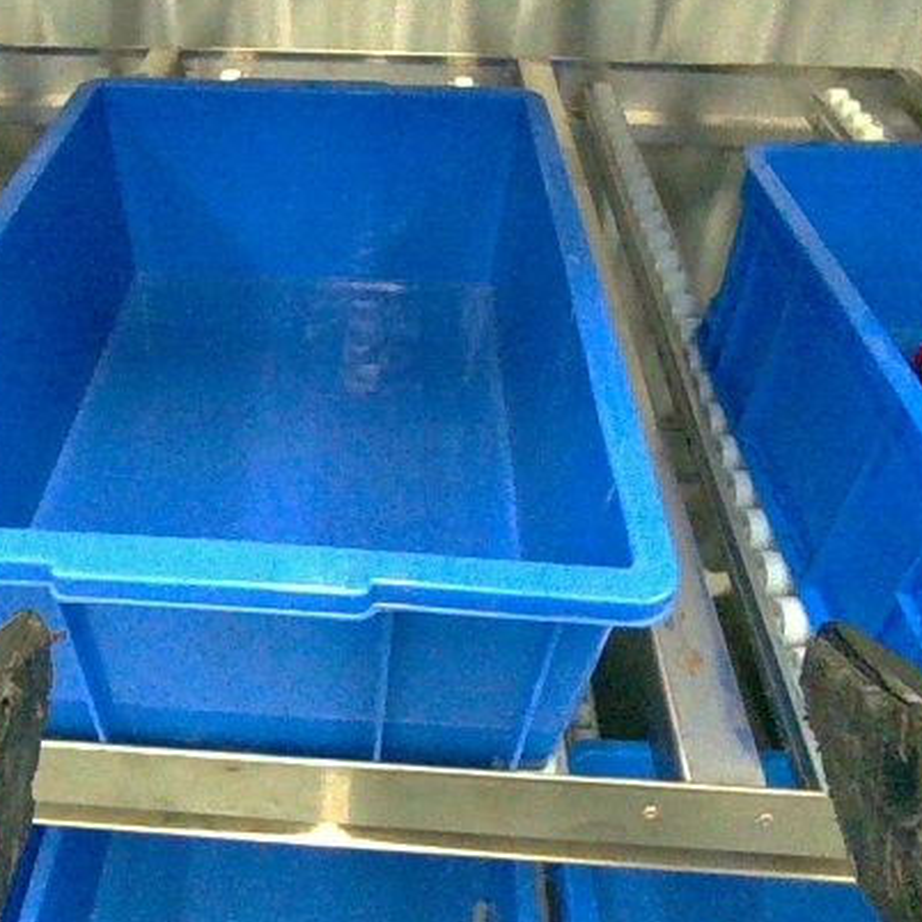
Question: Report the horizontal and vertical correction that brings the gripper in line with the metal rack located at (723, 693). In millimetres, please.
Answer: right 191 mm, then down 277 mm

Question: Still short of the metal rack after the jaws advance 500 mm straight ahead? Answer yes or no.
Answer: no

